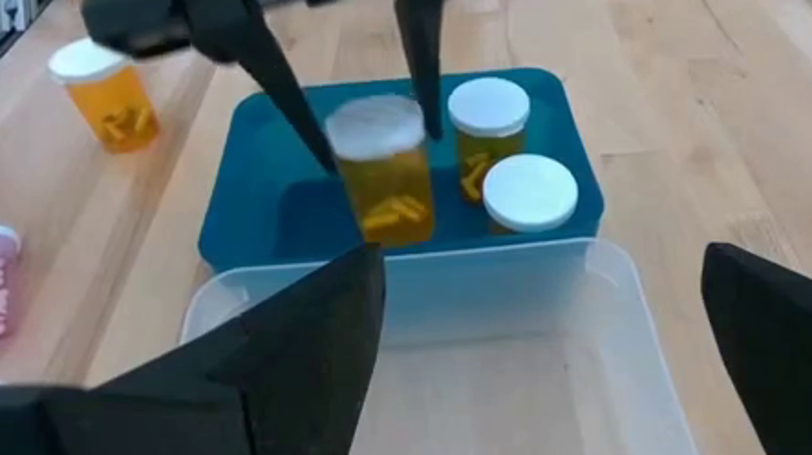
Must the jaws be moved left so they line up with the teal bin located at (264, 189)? Yes.
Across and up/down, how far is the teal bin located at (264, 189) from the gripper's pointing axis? 13.9 cm to the left / 7.8 cm down.
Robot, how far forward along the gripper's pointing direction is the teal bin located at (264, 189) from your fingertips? 21.8 cm.
